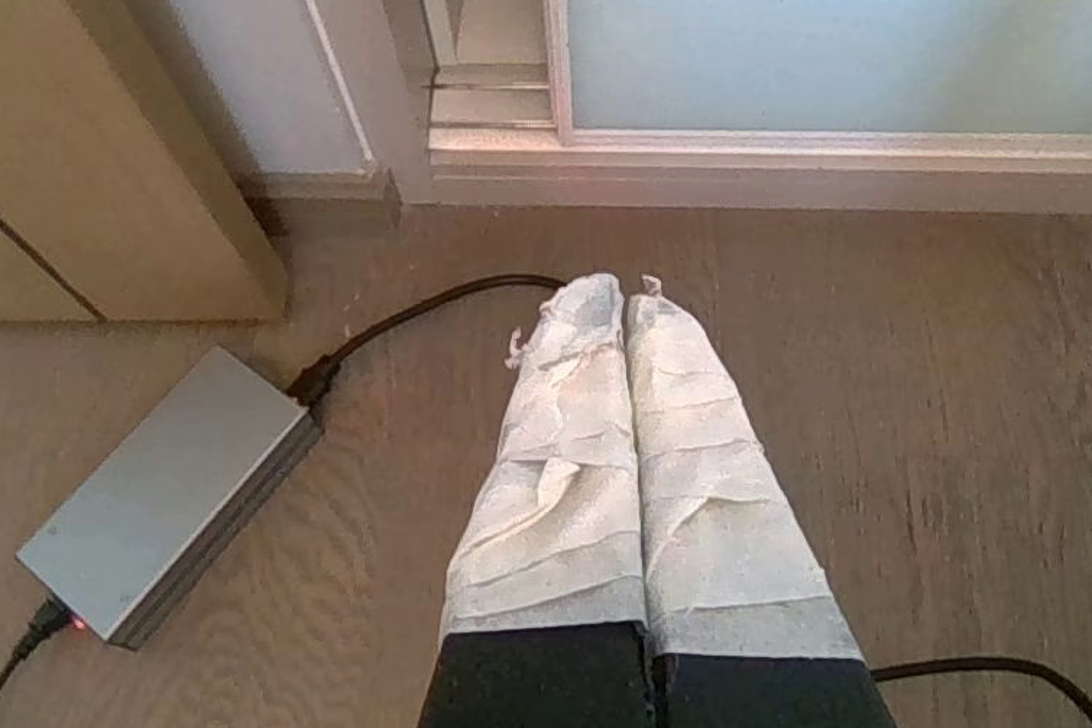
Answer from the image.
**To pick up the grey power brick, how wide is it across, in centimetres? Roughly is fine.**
roughly 11 centimetres

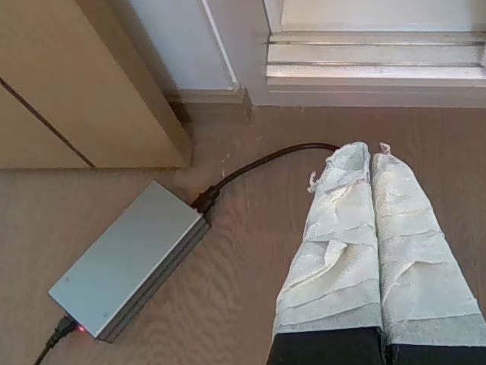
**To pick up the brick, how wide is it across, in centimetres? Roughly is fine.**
roughly 11 centimetres

